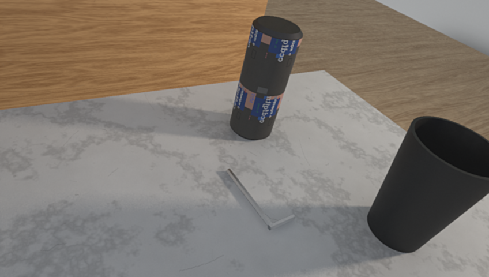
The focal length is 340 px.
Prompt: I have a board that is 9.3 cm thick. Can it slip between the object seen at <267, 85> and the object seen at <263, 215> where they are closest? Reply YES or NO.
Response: NO.

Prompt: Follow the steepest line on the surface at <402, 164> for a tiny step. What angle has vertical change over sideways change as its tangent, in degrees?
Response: 84°.

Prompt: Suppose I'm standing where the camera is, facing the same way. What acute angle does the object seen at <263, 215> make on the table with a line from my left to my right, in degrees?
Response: 57°.

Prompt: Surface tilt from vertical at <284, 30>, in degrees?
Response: 89°.

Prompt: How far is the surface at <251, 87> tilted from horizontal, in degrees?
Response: 90°.

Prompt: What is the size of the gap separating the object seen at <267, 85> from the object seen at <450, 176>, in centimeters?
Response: 12.8 cm.

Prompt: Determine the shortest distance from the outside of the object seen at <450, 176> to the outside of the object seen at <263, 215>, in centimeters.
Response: 7.7 cm.

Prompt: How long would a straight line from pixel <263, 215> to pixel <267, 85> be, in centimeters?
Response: 13.4 cm.

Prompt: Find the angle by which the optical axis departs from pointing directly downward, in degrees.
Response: 53°.

